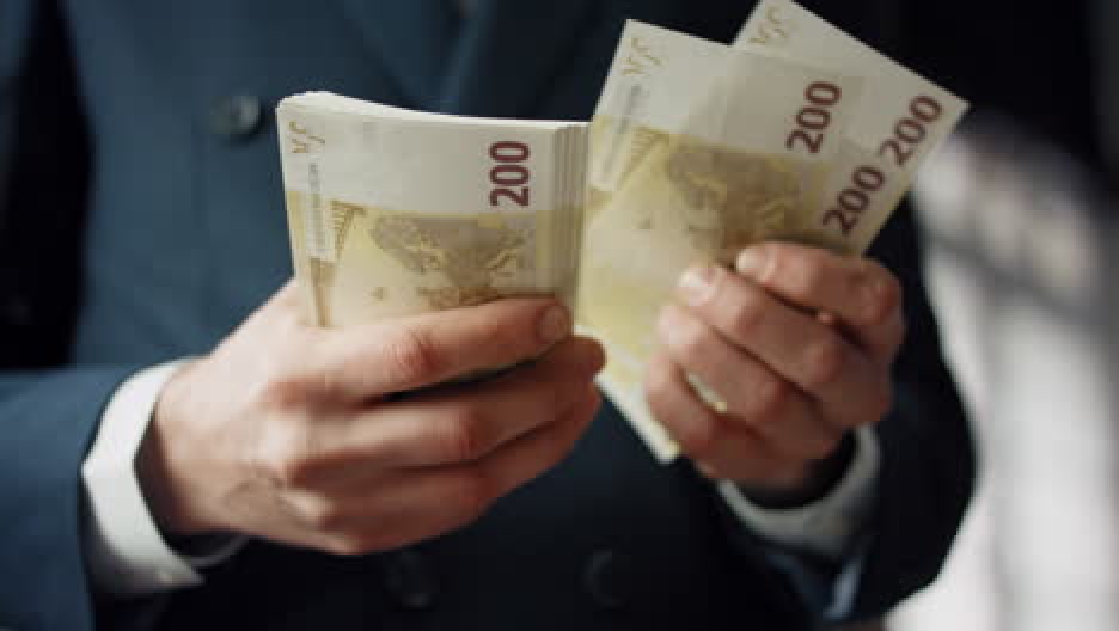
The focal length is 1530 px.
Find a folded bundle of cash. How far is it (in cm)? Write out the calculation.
Pixel: (426, 206)
Edge pixels: (288, 201), (582, 213)
Size in pixels = sqrt((582 - 288)^2 + (213 - 201)^2) = 294 px
Physical size: about 8.9 cm
Depth = focal length * physical size / size in pixels = 1530 * 8.9 / 294 = 46.3 cm
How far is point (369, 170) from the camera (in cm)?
45.5
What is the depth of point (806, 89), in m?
0.50
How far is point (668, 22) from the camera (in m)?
0.49
